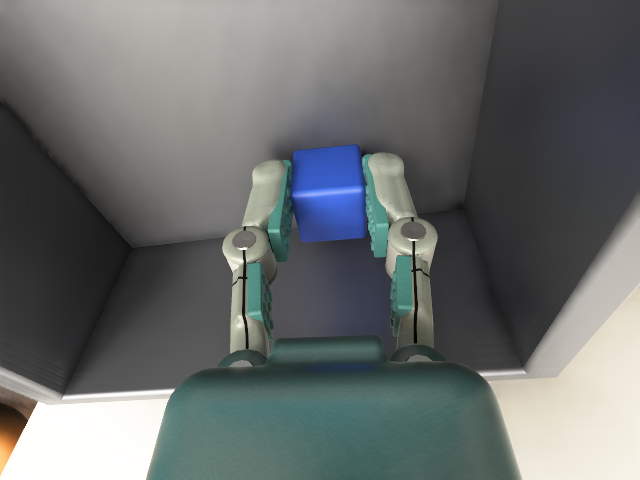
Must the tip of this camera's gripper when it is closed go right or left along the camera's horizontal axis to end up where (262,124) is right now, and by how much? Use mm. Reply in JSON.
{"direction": "left", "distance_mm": 23}

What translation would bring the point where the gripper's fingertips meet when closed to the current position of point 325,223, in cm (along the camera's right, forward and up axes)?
(-0.1, 0.4, -1.0)

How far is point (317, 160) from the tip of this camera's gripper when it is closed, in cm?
1.4

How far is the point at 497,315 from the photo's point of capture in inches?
4.64

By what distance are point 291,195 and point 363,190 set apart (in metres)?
0.023

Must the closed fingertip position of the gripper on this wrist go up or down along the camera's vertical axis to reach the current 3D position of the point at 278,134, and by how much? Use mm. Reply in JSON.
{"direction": "up", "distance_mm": 22}

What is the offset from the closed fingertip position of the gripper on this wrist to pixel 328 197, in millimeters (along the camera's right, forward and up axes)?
(0, -5, -2)

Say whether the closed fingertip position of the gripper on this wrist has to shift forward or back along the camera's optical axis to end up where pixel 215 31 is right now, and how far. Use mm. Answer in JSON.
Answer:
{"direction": "back", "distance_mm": 18}

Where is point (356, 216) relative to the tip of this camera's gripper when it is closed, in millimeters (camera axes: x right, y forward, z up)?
(10, 2, -7)

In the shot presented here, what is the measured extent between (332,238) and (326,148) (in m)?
0.033

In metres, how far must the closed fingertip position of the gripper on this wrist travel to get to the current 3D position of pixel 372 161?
0.018

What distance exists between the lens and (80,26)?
0.100m

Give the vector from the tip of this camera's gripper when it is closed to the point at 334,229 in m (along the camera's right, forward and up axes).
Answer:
(0.002, 0.006, -0.012)

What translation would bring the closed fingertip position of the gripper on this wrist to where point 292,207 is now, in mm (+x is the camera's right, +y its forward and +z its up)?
(-12, 1, -4)

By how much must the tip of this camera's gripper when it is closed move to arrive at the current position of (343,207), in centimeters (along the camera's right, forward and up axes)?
(0.5, -0.2, -0.5)

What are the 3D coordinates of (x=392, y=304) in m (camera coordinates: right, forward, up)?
(0.019, 0.091, -0.017)

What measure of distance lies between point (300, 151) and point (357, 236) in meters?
0.037

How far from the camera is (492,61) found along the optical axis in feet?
0.335

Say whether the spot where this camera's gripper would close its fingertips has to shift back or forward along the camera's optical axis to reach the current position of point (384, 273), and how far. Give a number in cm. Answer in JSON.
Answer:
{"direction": "forward", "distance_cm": 1.8}

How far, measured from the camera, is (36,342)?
119mm
